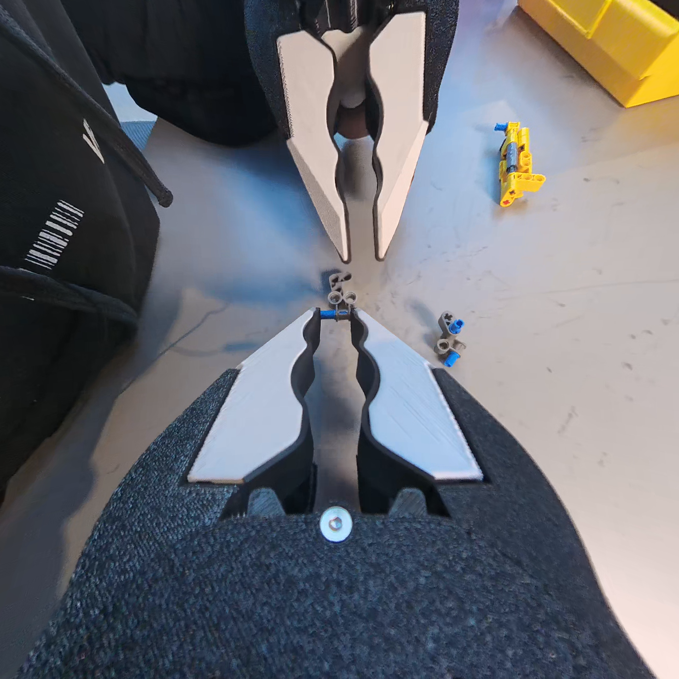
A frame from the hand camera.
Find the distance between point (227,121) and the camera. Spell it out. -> Twenty-four centimetres.
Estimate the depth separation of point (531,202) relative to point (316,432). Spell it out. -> Five centimetres.
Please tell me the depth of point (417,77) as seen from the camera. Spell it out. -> Thirteen centimetres.
